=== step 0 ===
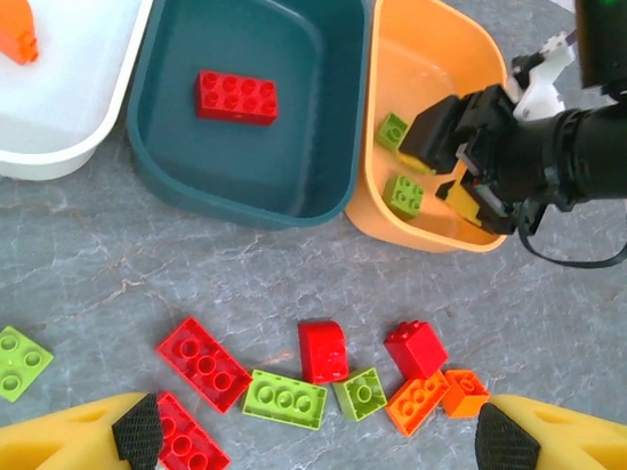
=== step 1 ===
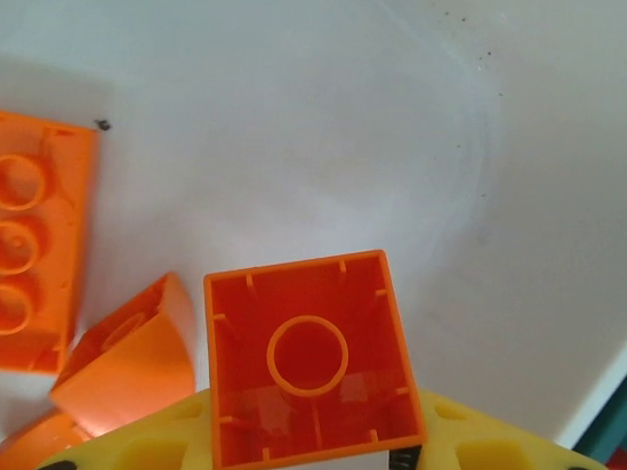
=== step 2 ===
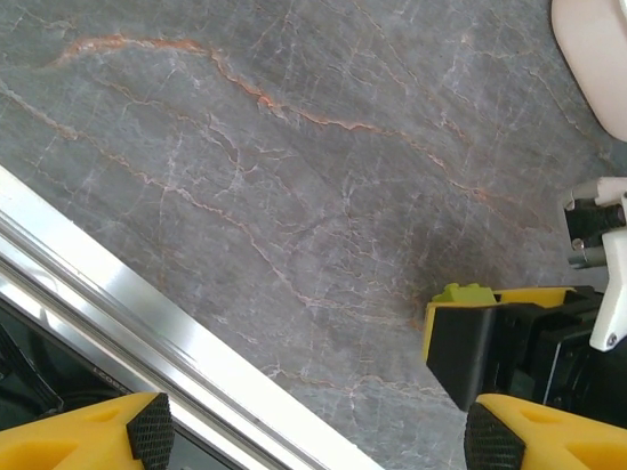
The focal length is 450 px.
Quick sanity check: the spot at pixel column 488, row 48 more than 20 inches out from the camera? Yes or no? no
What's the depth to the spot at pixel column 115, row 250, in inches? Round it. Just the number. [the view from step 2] 9
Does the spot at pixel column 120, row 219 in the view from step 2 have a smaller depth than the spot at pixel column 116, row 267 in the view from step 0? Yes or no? yes
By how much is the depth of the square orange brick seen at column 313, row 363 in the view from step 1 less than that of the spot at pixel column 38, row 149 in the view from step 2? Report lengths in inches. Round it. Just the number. 6
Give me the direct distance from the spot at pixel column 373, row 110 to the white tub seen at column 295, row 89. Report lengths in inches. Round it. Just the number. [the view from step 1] 1
